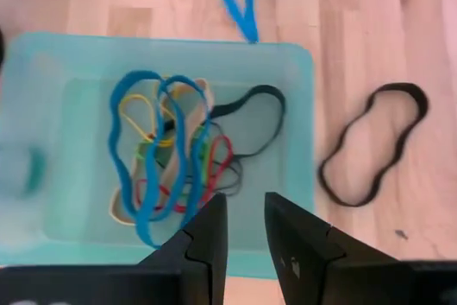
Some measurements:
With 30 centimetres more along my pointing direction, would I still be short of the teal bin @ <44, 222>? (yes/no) no
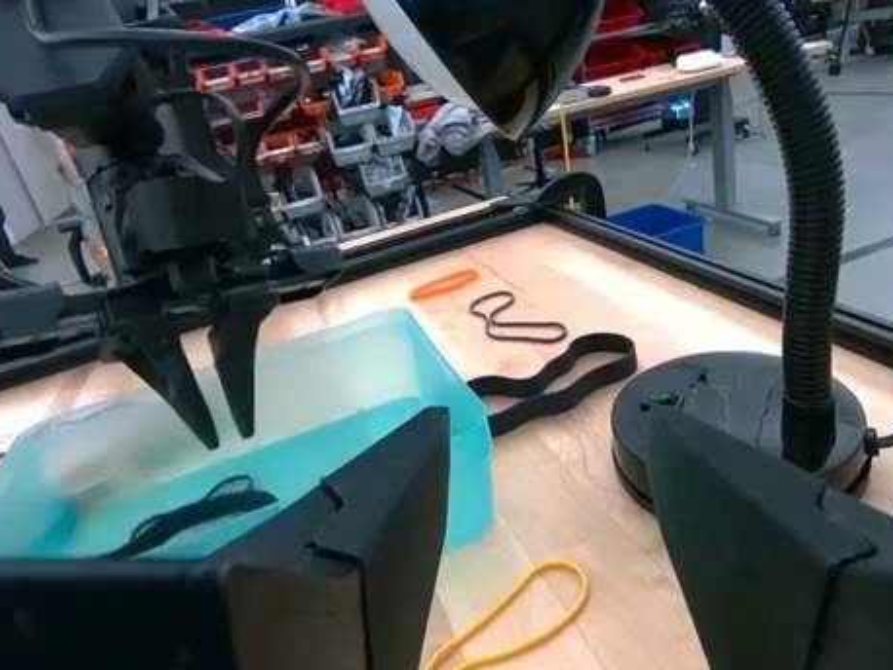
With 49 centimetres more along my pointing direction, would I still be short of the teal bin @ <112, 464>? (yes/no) no
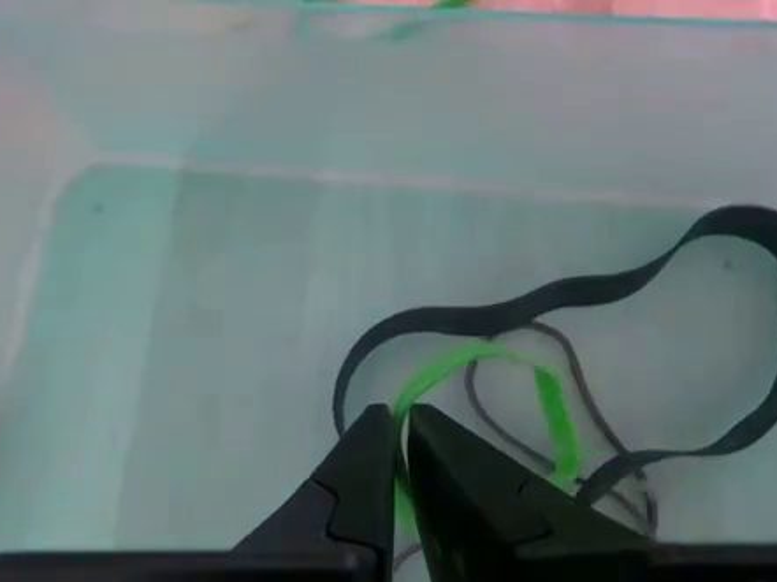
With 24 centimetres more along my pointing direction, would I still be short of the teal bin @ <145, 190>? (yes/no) no
